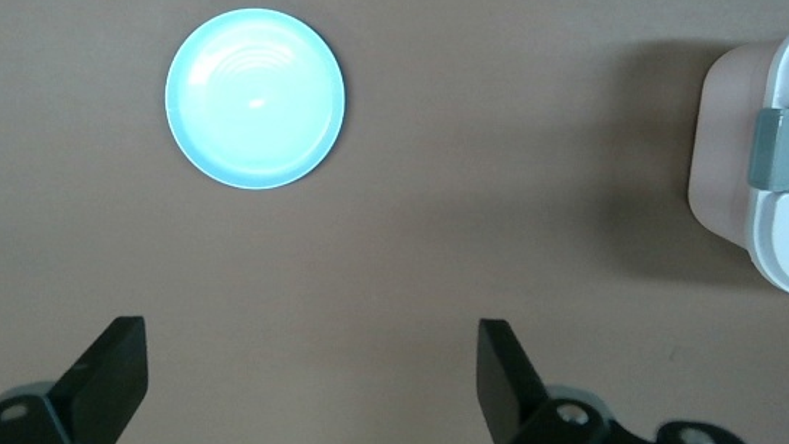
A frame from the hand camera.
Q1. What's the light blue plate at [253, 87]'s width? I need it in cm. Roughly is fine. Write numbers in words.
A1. Nineteen centimetres.

